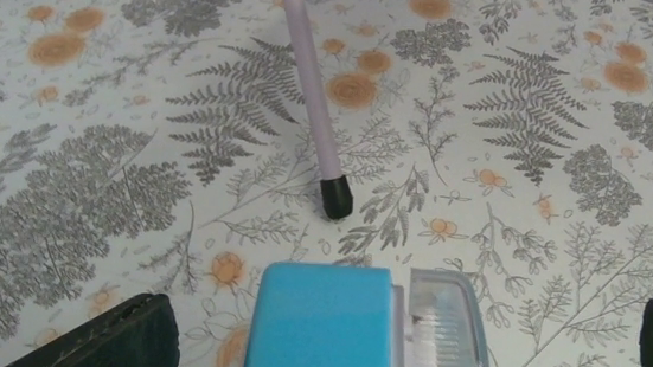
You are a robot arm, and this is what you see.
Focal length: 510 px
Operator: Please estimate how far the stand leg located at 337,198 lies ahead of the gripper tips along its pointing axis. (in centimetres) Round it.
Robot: Something like 20 cm.
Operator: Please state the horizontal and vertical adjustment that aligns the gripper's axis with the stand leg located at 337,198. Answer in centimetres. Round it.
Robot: The gripper should go 4 cm left and 10 cm down.
